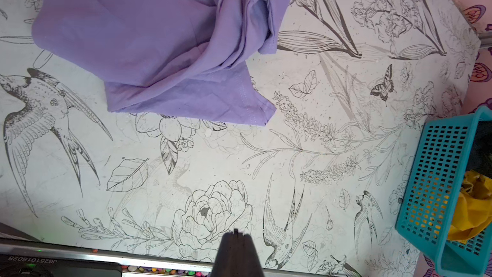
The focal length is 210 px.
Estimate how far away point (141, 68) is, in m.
0.250
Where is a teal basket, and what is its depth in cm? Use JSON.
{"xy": [446, 139], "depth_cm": 48.6}
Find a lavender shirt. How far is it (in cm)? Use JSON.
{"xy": [157, 26], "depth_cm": 25.1}
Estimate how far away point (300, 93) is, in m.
0.385
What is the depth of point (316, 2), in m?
0.383
